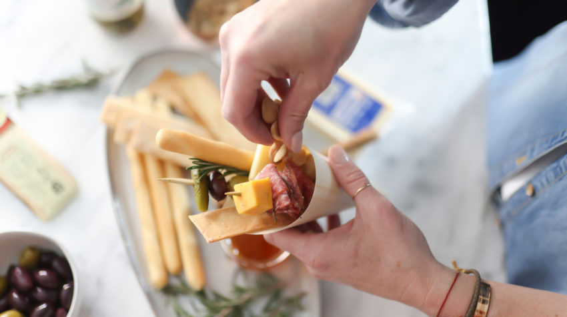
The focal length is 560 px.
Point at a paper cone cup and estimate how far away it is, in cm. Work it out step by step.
Position in the image: (321, 196)
Edges: (266, 233), (335, 179)
Apparent span = √((335 − 266)² + (233 − 179)²) = 88 px
True span ≈ 7.5 cm
Depth = focal length × true span ÷ apparent span = 560 × 7.5 ÷ 88 = 47.7 cm
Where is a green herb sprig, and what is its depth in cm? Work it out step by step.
Position in the image: (214, 167)
Edges: (187, 167), (247, 173)
Apparent span = √((247 − 187)² + (173 − 167)²) = 60 px
True span ≈ 4.8 cm
Depth = focal length × true span ÷ apparent span = 560 × 4.8 ÷ 60 = 44.8 cm
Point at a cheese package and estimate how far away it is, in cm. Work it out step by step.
Position in the image: (348, 109)
Edges: (309, 112), (391, 106)
Apparent span = √((391 − 309)² + (112 − 106)²) = 82 px
True span ≈ 9.4 cm
Depth = focal length × true span ÷ apparent span = 560 × 9.4 ÷ 82 = 64.2 cm
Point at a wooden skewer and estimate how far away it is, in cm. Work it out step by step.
Position in the image: (191, 183)
Edges: (158, 178), (239, 194)
Apparent span = √((239 − 158)² + (194 − 178)²) = 83 px
True span ≈ 6.2 cm
Depth = focal length × true span ÷ apparent span = 560 × 6.2 ÷ 83 = 41.8 cm
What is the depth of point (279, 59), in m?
0.390
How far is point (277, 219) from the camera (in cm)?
44.4
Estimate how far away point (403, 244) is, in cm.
44.9
